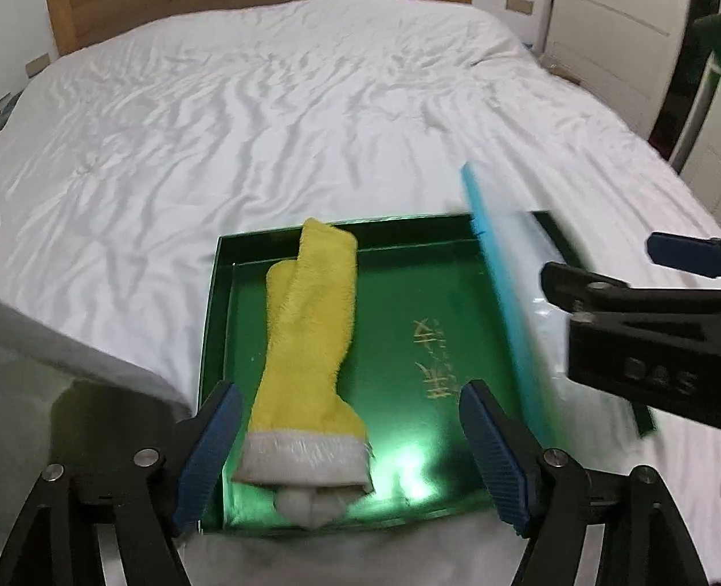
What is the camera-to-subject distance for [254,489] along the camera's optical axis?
171 mm

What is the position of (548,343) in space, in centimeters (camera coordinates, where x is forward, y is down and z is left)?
(19.6, 3.1, -11.7)

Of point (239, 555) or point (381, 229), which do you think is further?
point (381, 229)

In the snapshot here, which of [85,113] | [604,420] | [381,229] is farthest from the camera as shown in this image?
[85,113]

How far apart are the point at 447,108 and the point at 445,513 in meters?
0.524

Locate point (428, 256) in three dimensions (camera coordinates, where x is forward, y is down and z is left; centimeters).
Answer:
(28.6, -3.0, -5.6)

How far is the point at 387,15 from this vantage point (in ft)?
2.476

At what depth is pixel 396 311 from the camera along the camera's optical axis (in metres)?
0.253

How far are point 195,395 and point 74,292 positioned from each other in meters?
0.171

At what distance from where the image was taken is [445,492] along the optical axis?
175 millimetres

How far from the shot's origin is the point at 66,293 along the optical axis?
24.2cm

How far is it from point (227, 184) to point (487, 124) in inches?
14.71

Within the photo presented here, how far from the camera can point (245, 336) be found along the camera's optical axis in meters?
0.236

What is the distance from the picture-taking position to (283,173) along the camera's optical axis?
13.60 inches

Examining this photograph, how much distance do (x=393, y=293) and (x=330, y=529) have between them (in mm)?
169

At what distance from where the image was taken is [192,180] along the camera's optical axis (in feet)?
1.100

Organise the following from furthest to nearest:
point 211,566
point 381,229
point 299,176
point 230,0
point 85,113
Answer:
point 230,0 → point 85,113 → point 299,176 → point 381,229 → point 211,566

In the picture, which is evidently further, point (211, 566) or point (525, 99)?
point (525, 99)

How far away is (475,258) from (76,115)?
884 mm

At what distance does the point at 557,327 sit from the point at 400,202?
0.608 ft

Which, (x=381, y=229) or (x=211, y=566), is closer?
(x=211, y=566)

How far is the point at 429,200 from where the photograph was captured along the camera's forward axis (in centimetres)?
32.6

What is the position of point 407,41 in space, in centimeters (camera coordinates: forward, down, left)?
(70.0, -61.9, -12.2)
